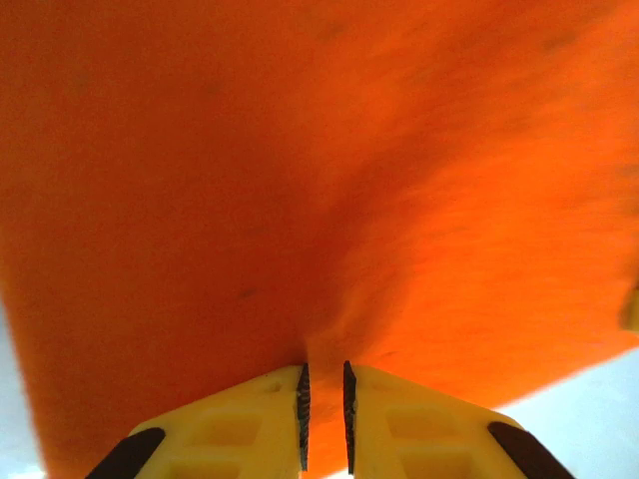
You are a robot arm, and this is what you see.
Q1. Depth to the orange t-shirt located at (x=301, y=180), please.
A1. 84 millimeters from the camera.

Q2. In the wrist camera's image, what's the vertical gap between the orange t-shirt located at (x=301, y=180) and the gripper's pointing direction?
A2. Go 47 millimeters up.

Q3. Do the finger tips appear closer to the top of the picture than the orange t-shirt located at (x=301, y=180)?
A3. No.

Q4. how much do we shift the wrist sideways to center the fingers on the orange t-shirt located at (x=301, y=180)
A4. Probably 6 millimeters to the left.

